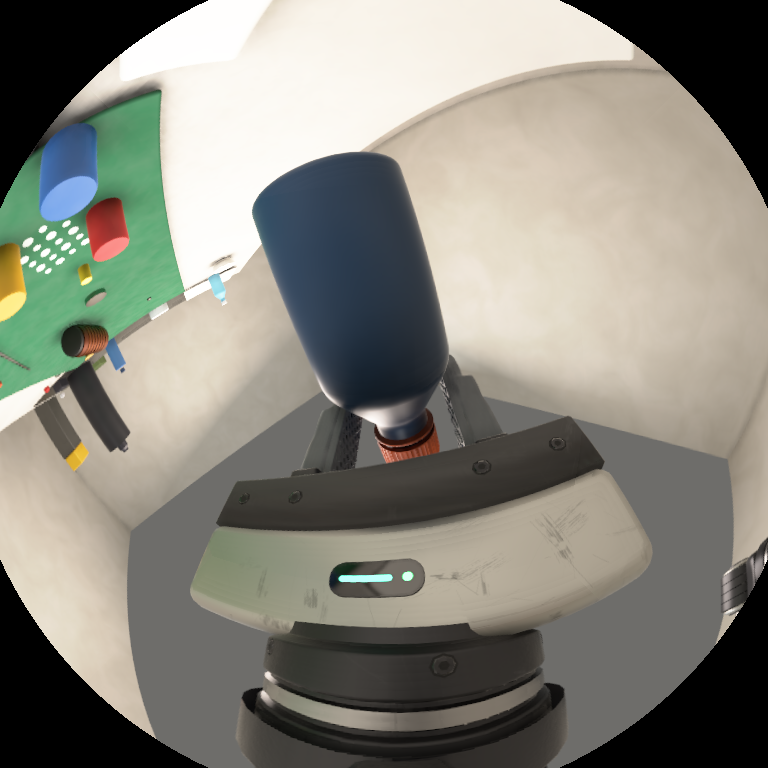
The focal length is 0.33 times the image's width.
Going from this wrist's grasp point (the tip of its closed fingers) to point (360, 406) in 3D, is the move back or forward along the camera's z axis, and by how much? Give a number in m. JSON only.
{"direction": "back", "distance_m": 0.060}

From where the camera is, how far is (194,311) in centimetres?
210.7

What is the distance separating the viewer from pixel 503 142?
2.989ft

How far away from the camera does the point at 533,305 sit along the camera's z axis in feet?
4.798

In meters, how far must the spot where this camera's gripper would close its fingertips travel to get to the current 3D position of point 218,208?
0.567

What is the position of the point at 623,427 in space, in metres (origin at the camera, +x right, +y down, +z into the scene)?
(1.782, 0.324, 1.278)

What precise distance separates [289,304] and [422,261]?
0.048m

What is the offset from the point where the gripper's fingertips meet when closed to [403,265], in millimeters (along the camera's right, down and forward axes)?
(-3, -35, -80)

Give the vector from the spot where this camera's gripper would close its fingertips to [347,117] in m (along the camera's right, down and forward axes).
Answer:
(-0.063, -0.399, 0.076)

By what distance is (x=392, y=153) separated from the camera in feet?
4.698

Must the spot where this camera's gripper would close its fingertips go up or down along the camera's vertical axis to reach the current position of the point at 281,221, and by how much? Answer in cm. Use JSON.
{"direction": "up", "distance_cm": 4.7}

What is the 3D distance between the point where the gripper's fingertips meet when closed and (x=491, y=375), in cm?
211.9

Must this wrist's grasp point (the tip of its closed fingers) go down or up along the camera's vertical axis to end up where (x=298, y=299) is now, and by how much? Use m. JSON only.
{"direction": "up", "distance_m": 0.026}

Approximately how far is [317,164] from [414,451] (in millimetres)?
122

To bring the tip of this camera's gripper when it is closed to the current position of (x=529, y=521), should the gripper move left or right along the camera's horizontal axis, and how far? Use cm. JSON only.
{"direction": "right", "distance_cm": 1.9}

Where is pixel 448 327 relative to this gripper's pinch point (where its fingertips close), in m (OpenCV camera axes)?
(0.553, -0.491, 1.981)

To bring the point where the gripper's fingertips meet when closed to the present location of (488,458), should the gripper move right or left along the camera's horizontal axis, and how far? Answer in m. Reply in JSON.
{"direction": "right", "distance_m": 0.017}

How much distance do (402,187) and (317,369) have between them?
72mm

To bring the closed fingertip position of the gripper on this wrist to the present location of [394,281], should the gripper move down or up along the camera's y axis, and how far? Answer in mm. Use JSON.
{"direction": "up", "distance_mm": 29}

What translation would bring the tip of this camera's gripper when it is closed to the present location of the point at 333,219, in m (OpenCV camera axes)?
(-0.023, -0.044, -0.093)
